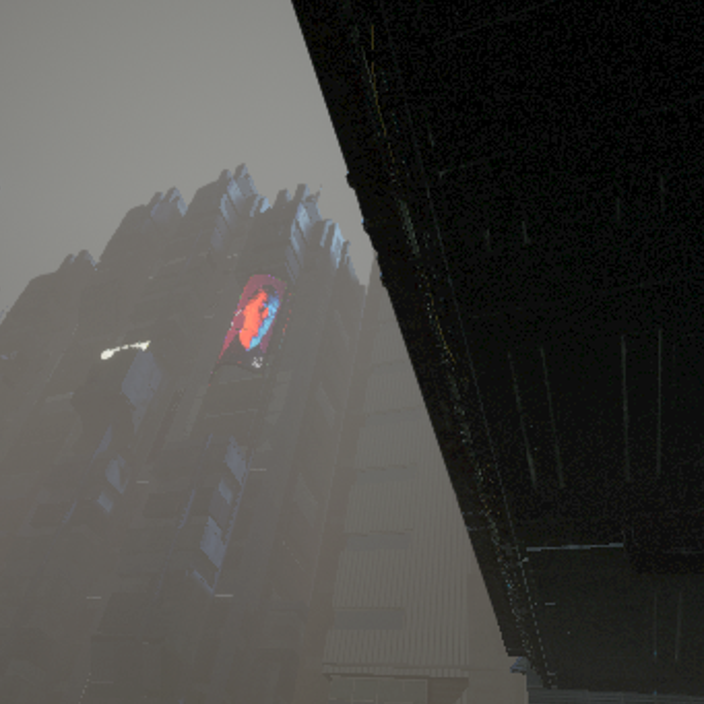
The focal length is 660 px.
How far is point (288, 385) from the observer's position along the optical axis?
6175 centimetres

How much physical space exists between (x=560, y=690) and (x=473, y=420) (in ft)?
30.3

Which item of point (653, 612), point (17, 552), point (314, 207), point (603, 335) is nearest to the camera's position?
point (603, 335)

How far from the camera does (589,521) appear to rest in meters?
10.4

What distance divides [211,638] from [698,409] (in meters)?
41.7

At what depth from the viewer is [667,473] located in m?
9.50

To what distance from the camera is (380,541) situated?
45.4 m

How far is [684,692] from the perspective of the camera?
1384cm

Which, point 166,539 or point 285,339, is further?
point 285,339

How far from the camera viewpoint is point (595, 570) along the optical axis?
11.3 metres

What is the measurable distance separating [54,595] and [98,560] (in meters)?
5.68

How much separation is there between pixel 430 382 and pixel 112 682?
40.3 metres

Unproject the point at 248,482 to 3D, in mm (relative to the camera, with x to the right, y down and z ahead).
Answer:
(-8682, 10985, 53557)

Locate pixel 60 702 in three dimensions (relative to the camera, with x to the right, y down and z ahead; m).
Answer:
(-20.98, 25.28, 42.12)

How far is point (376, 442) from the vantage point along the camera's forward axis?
52525 millimetres

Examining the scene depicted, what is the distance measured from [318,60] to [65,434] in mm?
67746

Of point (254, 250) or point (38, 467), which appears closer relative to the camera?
point (38, 467)

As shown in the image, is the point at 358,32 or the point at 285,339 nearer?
the point at 358,32

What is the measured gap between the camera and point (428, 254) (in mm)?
7725

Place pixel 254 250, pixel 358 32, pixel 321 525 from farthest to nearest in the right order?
pixel 254 250 → pixel 321 525 → pixel 358 32

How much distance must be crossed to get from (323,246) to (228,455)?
3409 centimetres

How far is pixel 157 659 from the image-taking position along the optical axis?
1545 inches

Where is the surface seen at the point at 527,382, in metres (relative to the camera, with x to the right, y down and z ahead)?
(2.16, 0.46, 8.70)
